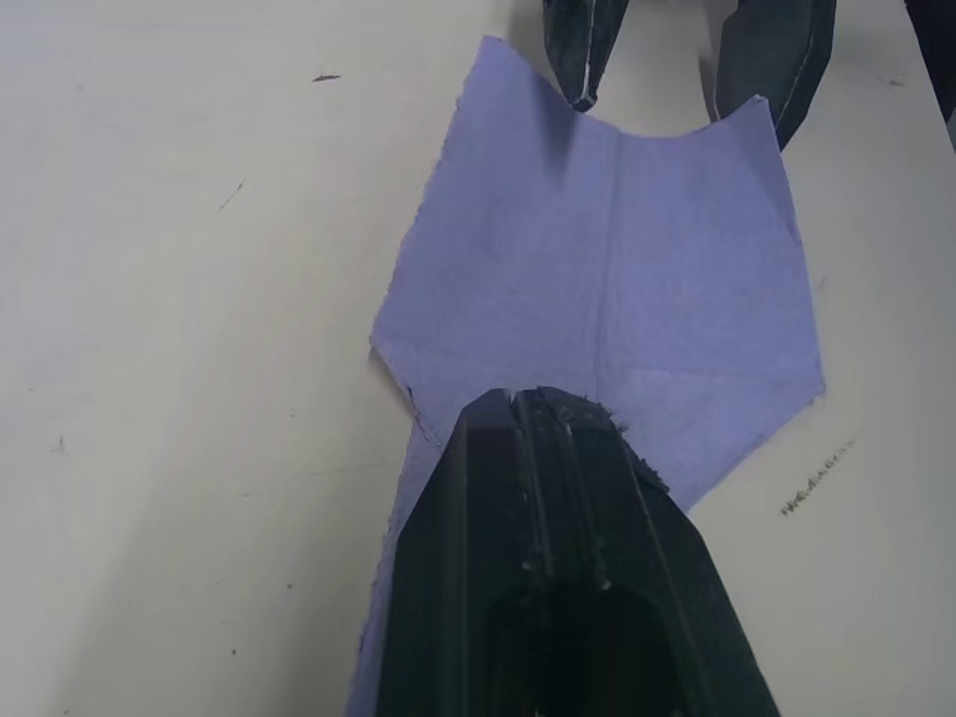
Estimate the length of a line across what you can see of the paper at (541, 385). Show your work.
Physical span ≈ 7.5 cm
Edges: (393, 376), (808, 402)
Span in pixels = sqrt((808 - 393)^2 + (402 - 376)^2) = 416 px
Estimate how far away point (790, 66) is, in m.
0.139
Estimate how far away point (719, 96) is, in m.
0.158
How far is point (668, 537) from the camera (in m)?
0.063
